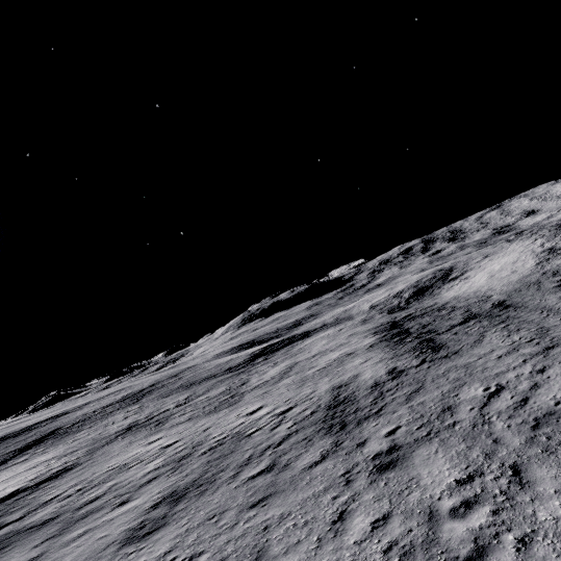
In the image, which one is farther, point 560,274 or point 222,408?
point 560,274

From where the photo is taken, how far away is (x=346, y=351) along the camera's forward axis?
27.1 m

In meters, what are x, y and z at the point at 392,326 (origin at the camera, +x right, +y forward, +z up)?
(10.13, 30.54, -4.26)

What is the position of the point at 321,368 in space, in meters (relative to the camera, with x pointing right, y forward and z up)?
(2.93, 24.55, -6.58)

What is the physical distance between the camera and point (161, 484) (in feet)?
47.8

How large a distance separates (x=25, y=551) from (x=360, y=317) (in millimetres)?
39482

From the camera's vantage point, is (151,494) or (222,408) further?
(222,408)

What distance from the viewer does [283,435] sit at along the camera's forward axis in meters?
15.0

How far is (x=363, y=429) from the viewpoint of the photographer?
41.5 feet

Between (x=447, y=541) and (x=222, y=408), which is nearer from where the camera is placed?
(x=447, y=541)

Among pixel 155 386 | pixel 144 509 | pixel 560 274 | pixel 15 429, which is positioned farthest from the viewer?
pixel 15 429

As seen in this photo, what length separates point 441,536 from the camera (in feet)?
21.6

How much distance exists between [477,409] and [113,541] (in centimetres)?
1285

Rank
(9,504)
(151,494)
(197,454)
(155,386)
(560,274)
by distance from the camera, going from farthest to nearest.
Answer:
1. (155,386)
2. (560,274)
3. (9,504)
4. (197,454)
5. (151,494)

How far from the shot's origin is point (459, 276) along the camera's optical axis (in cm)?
4464

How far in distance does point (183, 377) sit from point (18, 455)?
19943 mm

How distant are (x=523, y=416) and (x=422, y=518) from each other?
479cm

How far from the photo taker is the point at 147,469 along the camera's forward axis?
1731cm

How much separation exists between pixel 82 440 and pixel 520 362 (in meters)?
36.1

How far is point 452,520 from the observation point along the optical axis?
22.6ft

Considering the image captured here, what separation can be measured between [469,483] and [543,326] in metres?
13.0

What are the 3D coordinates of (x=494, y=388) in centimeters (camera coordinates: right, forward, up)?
(759, 1208, -389)

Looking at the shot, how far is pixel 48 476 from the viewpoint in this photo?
23.8m
